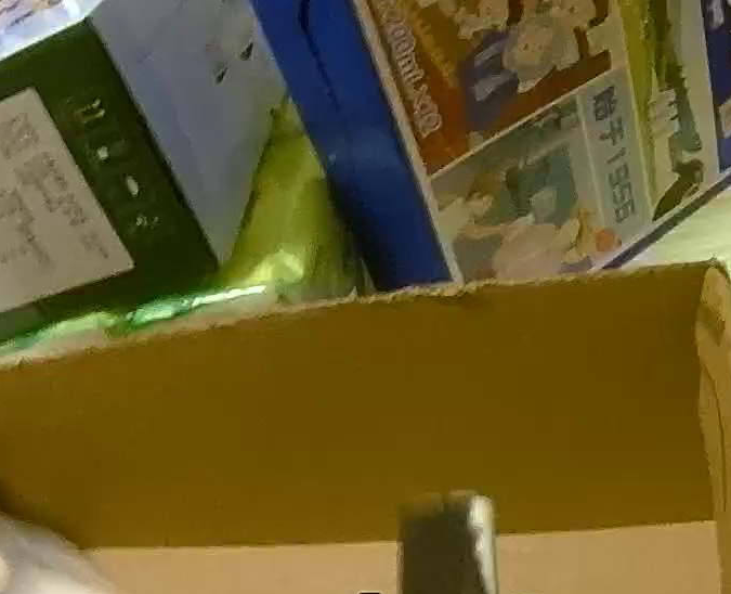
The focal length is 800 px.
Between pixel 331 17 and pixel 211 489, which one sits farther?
pixel 211 489

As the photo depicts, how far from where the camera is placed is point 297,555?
0.334 metres

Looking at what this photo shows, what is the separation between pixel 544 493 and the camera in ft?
0.933

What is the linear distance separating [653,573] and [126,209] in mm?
251

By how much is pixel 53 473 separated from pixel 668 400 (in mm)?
254

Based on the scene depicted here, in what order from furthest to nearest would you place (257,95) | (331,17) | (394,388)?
(257,95) > (331,17) > (394,388)

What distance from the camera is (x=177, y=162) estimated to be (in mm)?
315

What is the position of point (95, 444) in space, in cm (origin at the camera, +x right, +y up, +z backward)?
(-10.9, -5.6, -31.0)

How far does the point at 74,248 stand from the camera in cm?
33.4

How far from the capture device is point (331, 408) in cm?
26.9

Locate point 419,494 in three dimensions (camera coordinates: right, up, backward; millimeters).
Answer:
(20, -74, -296)

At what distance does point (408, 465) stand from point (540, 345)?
77 millimetres

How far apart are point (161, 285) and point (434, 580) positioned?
9.19 inches

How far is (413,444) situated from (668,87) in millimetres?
230

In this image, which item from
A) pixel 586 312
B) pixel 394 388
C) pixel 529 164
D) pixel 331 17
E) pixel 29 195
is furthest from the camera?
pixel 529 164

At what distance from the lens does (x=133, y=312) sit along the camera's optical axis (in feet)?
1.154

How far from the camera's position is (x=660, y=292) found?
0.213m

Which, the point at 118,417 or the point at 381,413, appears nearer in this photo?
the point at 381,413

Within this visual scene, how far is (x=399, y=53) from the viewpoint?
0.974 feet

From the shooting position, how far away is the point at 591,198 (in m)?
0.380

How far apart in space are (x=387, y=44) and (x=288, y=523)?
19.4 centimetres

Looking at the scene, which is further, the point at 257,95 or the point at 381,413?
the point at 257,95

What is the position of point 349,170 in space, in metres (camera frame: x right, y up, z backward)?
(-0.008, 0.057, -0.363)
